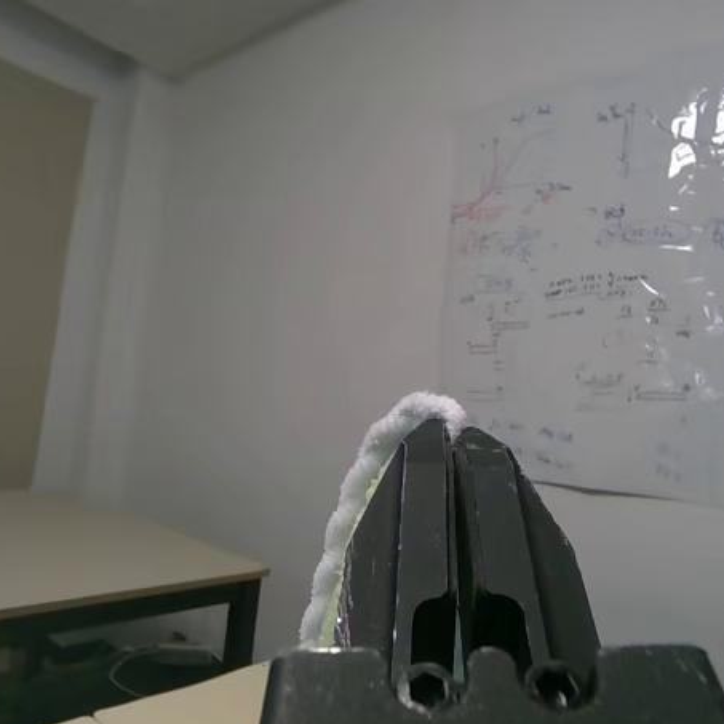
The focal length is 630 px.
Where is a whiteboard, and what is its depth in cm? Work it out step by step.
Location: (672, 310)
Endpoints: (672, 58), (672, 497)
Size in pixels = 497 - 58 = 439 px
True size ≈ 74.9 cm
Distance = focal length × true size / size in pixels = 630 × 74.9 / 439 = 107.5 cm
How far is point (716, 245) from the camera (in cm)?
100.1
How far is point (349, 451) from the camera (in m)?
1.499
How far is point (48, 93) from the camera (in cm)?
201.1
